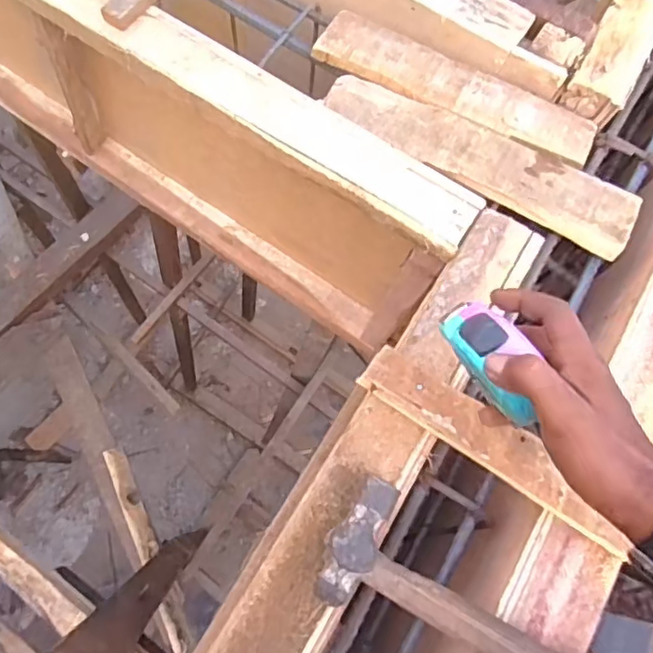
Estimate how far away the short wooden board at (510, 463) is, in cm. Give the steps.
Edges: (365, 369), (630, 545)
True span ~ 25.9 cm
Apparent span = sqrt((630 - 365)**2 + (545 - 369)**2) = 318 px
Focal length ~ 590 px
Distance = focal length * true span / apparent span = 590 * 25.9 / 318 = 48.1 cm
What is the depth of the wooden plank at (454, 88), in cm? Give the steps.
Edges: (323, 31), (591, 146)
True span ~ 33.9 cm
Apparent span = sqrt((591 - 323)**2 + (146 - 31)**2) = 292 px
Distance = focal length * true span / apparent span = 590 * 33.9 / 292 = 68.5 cm
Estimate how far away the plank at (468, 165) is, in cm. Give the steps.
Edges: (333, 83), (631, 232)
True span ~ 36.2 cm
Apparent span = sqrt((631 - 333)**2 + (232 - 83)**2) = 333 px
Distance = focal length * true span / apparent span = 590 * 36.2 / 333 = 64.1 cm
